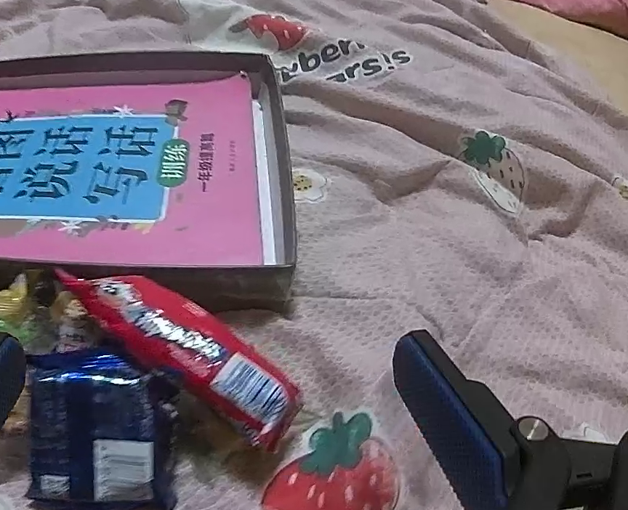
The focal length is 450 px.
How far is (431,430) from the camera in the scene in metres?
0.098

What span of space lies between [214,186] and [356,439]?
0.588ft

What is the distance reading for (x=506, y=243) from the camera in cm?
27.1

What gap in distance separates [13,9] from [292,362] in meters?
0.538

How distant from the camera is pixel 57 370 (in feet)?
0.470

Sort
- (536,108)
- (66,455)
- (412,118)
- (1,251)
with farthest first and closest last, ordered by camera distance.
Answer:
(536,108)
(412,118)
(1,251)
(66,455)

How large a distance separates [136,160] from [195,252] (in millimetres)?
93

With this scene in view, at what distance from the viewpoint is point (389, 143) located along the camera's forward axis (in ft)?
1.035

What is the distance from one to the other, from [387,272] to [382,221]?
1.96 inches

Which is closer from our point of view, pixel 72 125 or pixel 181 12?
pixel 72 125

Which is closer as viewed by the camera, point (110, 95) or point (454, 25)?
point (110, 95)

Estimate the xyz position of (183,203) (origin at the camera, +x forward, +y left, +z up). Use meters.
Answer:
(0.260, 0.078, 0.031)

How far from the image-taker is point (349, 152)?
1.007ft

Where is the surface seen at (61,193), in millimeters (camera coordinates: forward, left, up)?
(247, 158, 37)

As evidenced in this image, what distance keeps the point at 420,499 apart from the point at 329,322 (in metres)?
0.095

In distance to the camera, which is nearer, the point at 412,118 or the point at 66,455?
the point at 66,455

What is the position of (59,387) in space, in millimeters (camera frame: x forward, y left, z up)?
(140, 90, -52)

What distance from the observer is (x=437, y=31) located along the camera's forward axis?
17.70 inches

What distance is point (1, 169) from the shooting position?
0.252m

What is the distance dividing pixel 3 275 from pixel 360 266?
7.33 inches

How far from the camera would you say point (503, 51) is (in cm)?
45.6

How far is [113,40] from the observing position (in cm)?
39.2

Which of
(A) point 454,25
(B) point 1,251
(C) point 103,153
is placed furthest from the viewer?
(A) point 454,25
